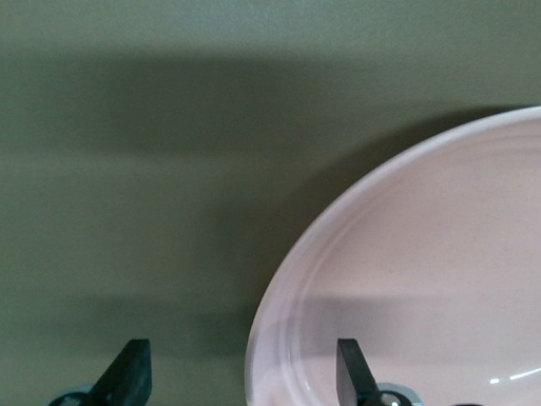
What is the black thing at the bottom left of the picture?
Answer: A gripper finger
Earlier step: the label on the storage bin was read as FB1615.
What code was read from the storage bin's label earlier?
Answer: The storage bin's label was read as FB1615.
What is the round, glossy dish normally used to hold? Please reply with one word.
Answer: Food
Tell me the distance from the camera to the pink plate near [455, 291]. Round it. Answer in a sentence.
Answer: The camera is 16 cm from the pink plate near [455, 291].
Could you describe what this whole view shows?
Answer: A pale pinkish-white round dish with a glossy surface sits on a plain greenish-grey surface, partly cut off at the right. Two black gripper fingers poke in from the bottom edge, one of them over the dish. Soft dark shadows fall across the surface and the dish.
